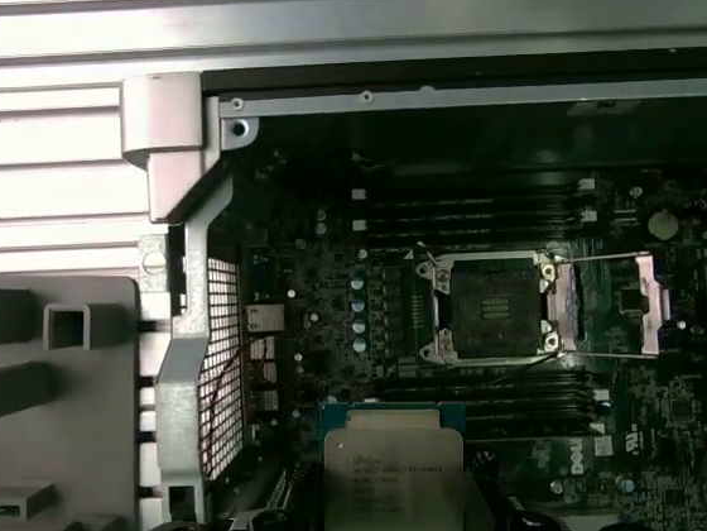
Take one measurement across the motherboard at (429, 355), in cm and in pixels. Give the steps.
True span ≈ 29.8 cm
Edge pixels: (250, 350), (699, 363)
Apparent span = √((699 - 250)² + (363 - 350)²) = 449 px
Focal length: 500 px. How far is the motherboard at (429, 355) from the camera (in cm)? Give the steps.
Distance from the camera = focal length × true span / apparent span = 500 × 29.8 / 449 = 33.2 cm
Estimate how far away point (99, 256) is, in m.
0.363
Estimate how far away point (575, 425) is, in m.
0.322
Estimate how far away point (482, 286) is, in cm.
33.6
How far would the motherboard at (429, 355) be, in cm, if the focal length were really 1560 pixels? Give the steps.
Distance from the camera = focal length × true span / apparent span = 1560 × 29.8 / 449 = 103.5 cm
